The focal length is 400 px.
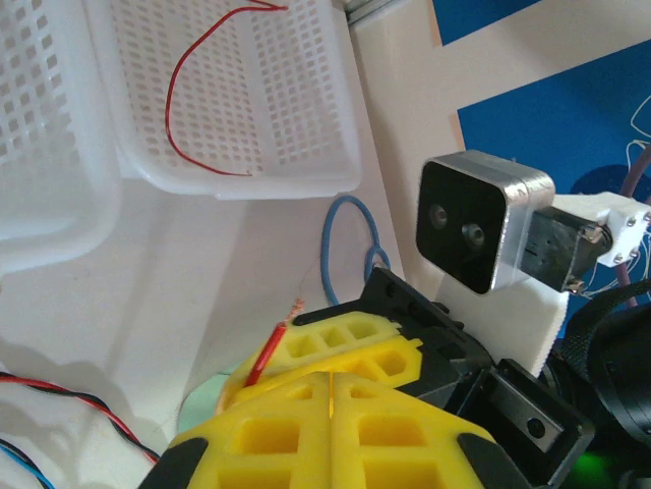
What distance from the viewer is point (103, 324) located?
292mm

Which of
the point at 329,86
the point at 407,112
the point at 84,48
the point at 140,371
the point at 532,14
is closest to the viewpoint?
the point at 84,48

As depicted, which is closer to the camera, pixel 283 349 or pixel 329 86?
pixel 283 349

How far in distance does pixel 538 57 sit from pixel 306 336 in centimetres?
65.0

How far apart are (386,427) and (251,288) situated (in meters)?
0.351

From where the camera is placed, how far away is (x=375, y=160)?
685 mm

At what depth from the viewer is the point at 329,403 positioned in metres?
0.075

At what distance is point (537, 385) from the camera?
13.4 cm

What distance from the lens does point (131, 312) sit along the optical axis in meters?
0.310

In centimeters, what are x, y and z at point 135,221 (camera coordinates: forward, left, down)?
(32.5, 15.5, -1.8)

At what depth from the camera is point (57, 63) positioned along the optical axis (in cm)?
21.2

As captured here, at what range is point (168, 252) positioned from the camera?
344 millimetres

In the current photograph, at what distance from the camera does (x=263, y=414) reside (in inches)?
2.84

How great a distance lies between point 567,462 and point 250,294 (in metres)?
0.325

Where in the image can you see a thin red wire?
(168,103)

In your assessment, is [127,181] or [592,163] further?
[592,163]

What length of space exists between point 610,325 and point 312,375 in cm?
15.4

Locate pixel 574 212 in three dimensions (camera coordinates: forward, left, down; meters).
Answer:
(0.126, -0.079, -0.010)
